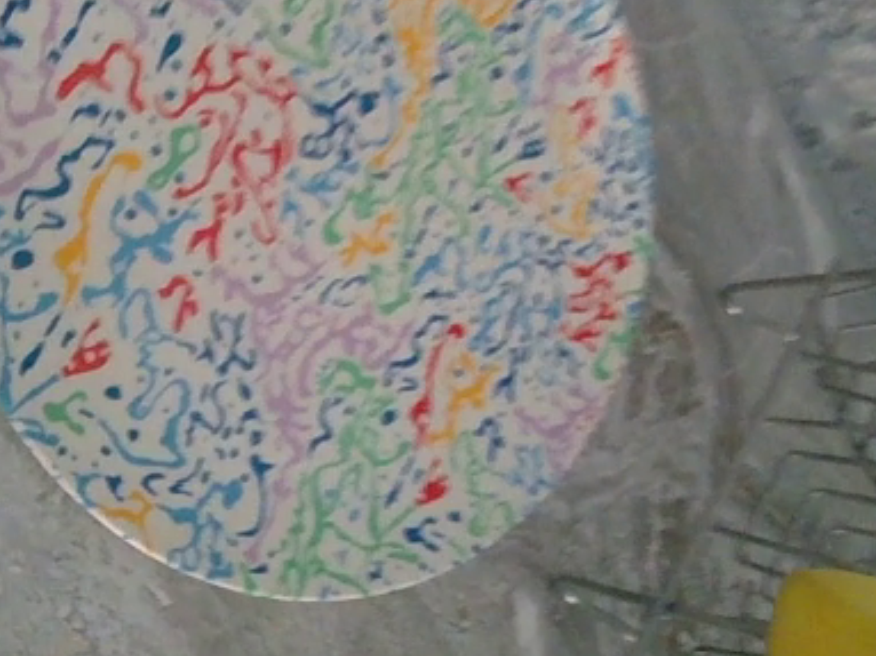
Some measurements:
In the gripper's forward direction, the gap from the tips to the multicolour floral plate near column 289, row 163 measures 18 cm.
